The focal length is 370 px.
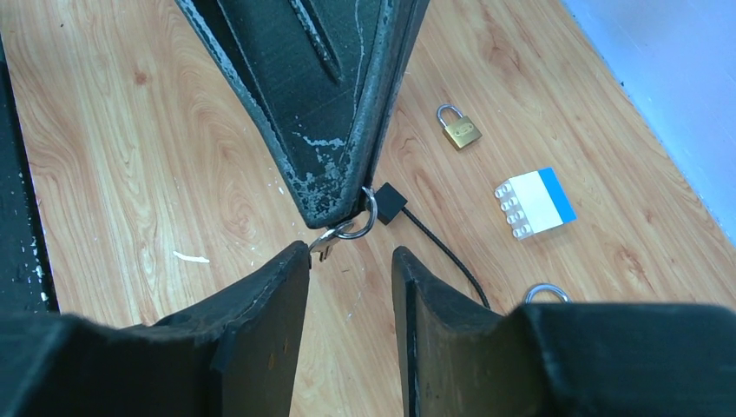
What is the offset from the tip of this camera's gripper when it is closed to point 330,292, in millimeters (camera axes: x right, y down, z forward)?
(-27, 64, 209)

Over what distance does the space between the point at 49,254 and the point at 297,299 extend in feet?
1.075

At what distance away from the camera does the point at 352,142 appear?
0.088 m

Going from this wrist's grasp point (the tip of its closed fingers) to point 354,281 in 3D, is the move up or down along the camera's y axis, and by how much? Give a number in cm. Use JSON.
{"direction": "down", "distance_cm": 5.5}

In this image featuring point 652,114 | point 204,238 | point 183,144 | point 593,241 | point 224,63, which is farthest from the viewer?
point 652,114

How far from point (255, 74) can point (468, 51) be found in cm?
46.7

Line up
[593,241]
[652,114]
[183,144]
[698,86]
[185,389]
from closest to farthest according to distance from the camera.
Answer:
[185,389] → [183,144] → [593,241] → [698,86] → [652,114]

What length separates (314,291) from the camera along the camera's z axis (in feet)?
1.168

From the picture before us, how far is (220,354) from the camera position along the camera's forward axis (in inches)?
2.46

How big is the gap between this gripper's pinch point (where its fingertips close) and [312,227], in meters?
0.057

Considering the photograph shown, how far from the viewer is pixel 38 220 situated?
33.5 centimetres

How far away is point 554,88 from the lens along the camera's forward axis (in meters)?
0.499

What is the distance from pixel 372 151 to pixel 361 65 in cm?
2.1

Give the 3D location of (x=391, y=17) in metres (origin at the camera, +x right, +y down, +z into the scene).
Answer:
(0.006, -0.041, 0.081)

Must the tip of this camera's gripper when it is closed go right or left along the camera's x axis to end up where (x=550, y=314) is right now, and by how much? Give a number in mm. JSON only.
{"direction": "right", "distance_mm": 23}

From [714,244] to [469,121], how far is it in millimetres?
345

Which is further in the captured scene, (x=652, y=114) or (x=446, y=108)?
(x=652, y=114)

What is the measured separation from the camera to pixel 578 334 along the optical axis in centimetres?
3.3

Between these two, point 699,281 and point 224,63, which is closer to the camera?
point 224,63

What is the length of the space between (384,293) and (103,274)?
0.257m

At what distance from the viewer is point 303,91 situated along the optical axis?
9.0cm

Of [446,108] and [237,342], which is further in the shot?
[446,108]

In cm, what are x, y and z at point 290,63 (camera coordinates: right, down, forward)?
(-1.8, -3.5, 9.0)

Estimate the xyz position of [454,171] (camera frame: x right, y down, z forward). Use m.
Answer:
(0.103, -0.040, 0.428)

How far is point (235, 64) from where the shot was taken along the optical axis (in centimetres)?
8.9

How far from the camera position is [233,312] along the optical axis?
0.080 meters

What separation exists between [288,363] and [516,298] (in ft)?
1.100
